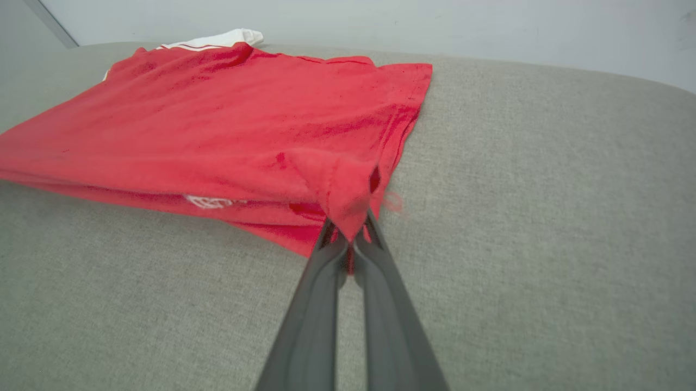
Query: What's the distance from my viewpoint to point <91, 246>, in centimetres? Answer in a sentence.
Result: Point <91, 246> has a depth from the camera of 20.7 centimetres.
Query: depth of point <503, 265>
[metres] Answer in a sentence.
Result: The distance from the camera to point <503, 265> is 0.172 metres.
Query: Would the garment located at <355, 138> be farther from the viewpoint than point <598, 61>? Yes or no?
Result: No.
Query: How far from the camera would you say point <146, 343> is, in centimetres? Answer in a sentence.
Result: The estimated depth of point <146, 343> from the camera is 16.7 centimetres.
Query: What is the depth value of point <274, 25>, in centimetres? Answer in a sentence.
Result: From the lens, point <274, 25> is about 54.5 centimetres away.
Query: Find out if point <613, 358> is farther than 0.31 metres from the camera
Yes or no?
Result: No.
